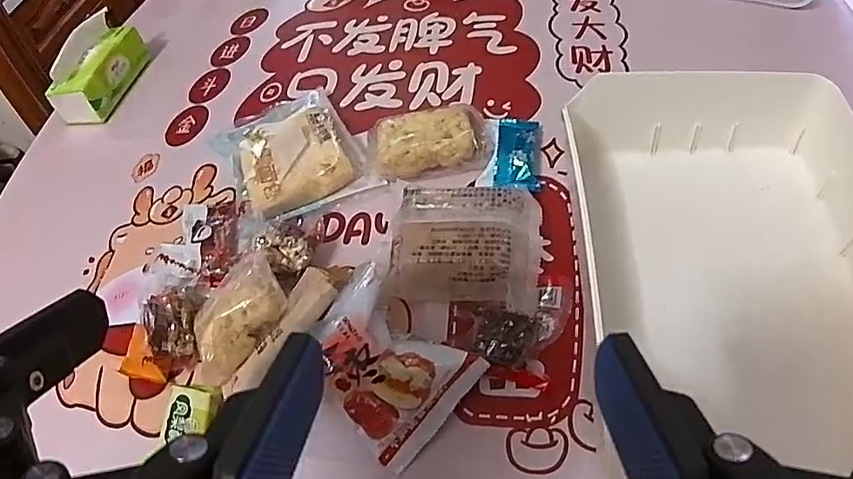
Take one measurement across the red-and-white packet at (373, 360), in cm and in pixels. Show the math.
True size ≈ 9.7 cm
Edge pixels: (325, 319), (444, 421)
Size in pixels = √((444 - 325)² + (421 - 319)²) = 157 px
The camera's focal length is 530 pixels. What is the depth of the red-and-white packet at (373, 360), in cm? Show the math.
Depth = focal length × true size / size in pixels = 530 × 9.7 / 157 = 32.7 cm
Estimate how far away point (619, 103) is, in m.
0.389
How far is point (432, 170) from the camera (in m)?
0.439
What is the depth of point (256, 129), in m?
0.454
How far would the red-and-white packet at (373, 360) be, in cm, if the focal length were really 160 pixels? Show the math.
Depth = focal length × true size / size in pixels = 160 × 9.7 / 157 = 9.9 cm
